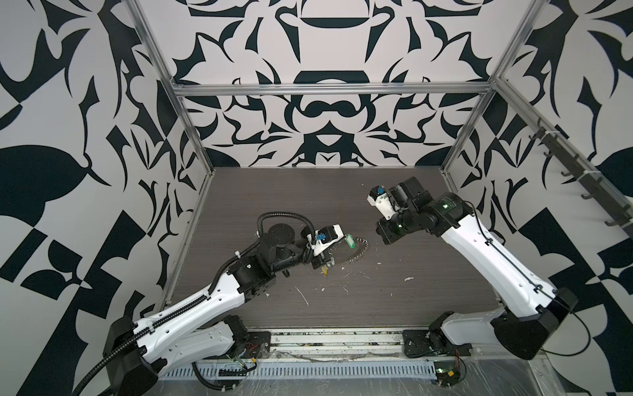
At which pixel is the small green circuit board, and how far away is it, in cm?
(447, 371), 72.0 cm
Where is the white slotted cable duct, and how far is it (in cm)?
(406, 369), 71.8 cm
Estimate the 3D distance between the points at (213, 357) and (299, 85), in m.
0.94
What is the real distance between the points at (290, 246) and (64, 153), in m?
0.55
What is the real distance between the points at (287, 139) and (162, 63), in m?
0.53
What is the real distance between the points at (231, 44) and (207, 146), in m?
0.49
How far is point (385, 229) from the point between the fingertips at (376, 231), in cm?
10.5
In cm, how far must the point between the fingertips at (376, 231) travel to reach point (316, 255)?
23.7
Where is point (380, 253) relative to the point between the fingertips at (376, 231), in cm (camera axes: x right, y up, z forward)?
6.2, -11.8, 20.7
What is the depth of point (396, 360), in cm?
73.0
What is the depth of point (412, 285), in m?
0.88
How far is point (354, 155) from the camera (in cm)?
122.6
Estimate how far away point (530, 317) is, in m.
0.41
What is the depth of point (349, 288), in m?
0.87
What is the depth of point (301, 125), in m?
1.09
